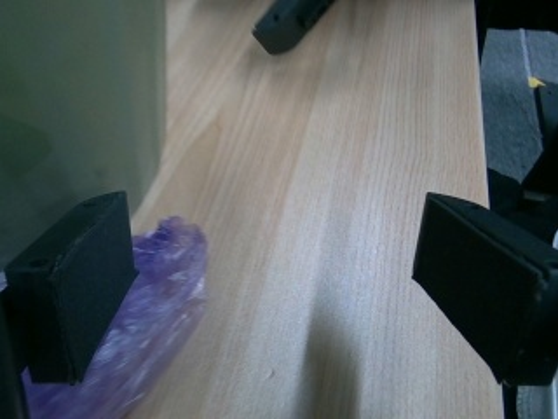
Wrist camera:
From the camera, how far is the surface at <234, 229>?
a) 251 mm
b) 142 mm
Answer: b
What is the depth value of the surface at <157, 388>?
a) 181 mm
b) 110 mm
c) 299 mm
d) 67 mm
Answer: b
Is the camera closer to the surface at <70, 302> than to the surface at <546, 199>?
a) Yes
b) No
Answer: a
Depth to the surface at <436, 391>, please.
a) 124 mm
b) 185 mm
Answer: a
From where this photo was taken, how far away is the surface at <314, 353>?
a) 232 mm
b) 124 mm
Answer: b
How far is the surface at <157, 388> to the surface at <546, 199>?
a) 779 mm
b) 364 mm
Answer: b
